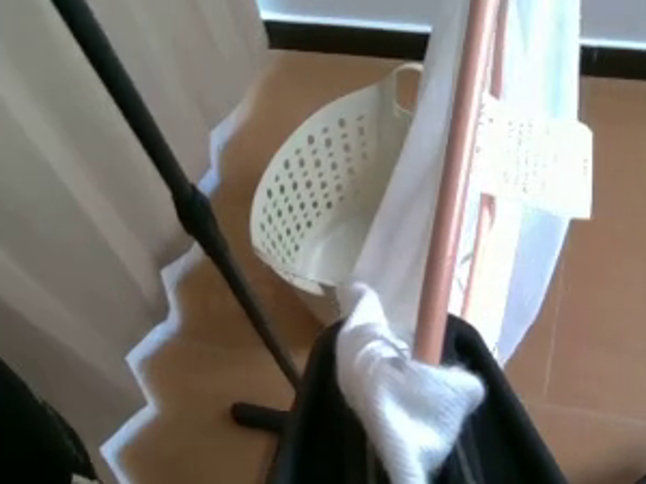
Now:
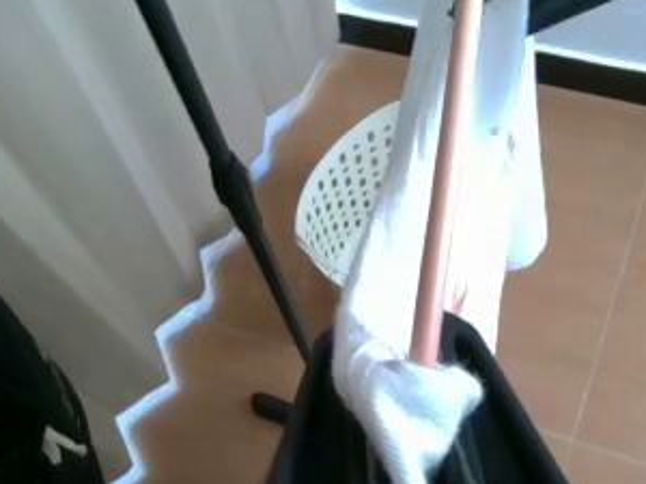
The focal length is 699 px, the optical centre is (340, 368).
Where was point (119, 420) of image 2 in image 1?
[104, 450]
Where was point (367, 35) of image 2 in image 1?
[295, 38]
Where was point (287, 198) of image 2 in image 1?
[240, 211]
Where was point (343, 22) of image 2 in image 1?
[269, 29]
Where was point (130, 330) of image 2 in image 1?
[101, 359]
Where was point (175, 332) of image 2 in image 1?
[146, 355]
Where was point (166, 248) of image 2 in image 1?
[127, 275]
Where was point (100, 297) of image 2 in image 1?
[69, 333]
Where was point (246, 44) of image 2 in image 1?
[176, 64]
